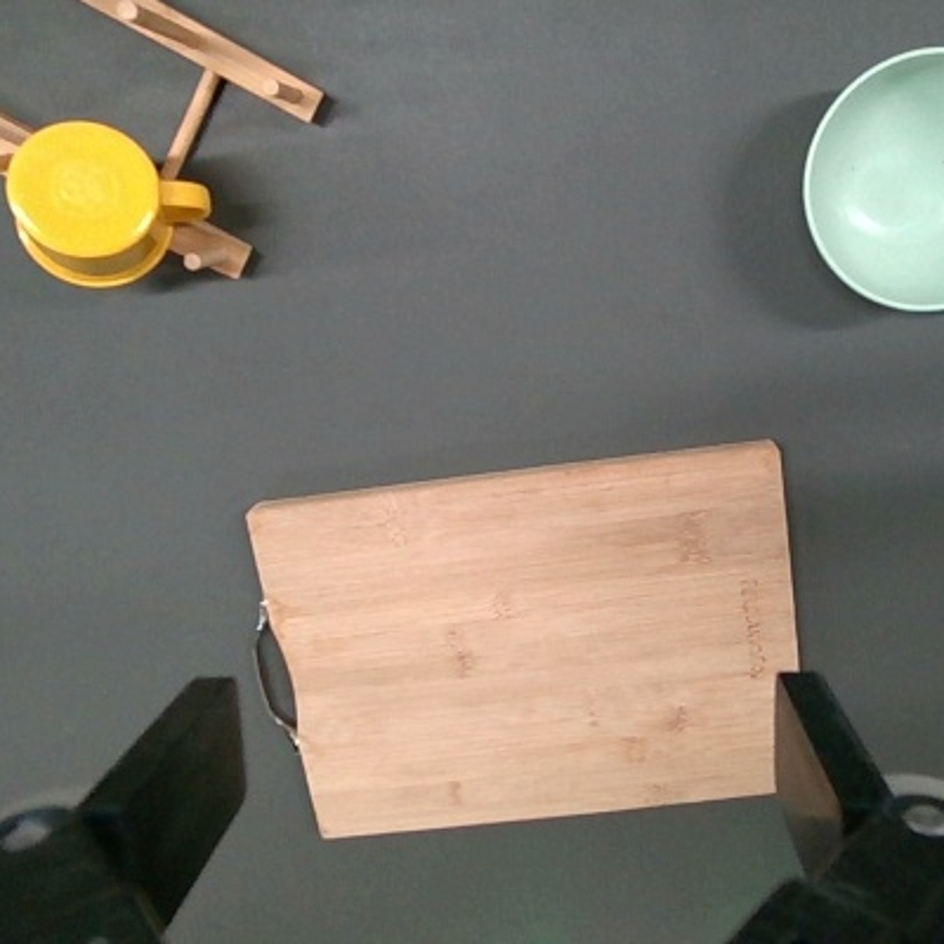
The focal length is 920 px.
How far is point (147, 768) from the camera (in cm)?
12.0
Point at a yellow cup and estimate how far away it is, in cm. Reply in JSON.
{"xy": [97, 213], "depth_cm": 44.1}
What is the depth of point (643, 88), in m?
0.523
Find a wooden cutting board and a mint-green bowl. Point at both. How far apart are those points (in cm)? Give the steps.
Wooden cutting board: at (543, 643), depth ≈ 58.3 cm
Mint-green bowl: at (935, 164), depth ≈ 51.7 cm
Difference in the image plane ≈ 36.6 cm
Depth difference = 58.3 − 51.7 = 6.6 cm
Straight-line distance = √(difference in the image plane² + depth difference²) = √(36.6² + 6.6²) = 37.2 cm
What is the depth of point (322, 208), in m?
0.541
